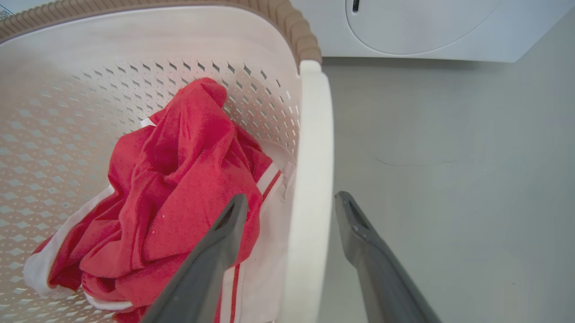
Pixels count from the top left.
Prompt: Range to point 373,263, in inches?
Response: 2.6 in

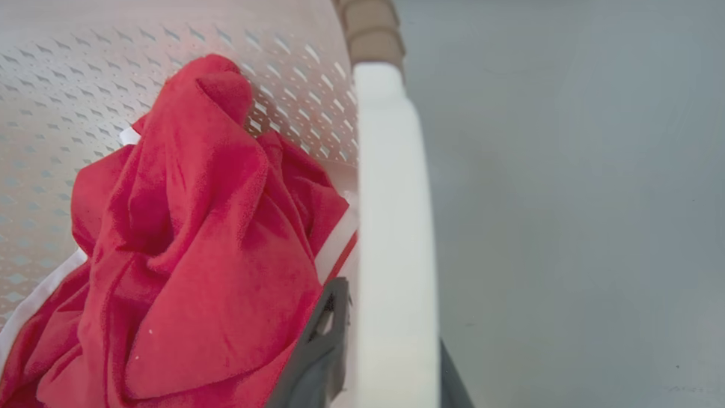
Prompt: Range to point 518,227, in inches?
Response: 7.0 in

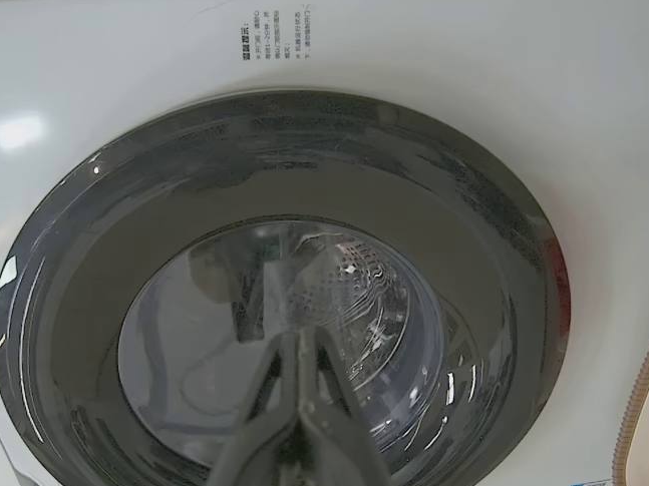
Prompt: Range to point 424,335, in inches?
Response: 18.0 in

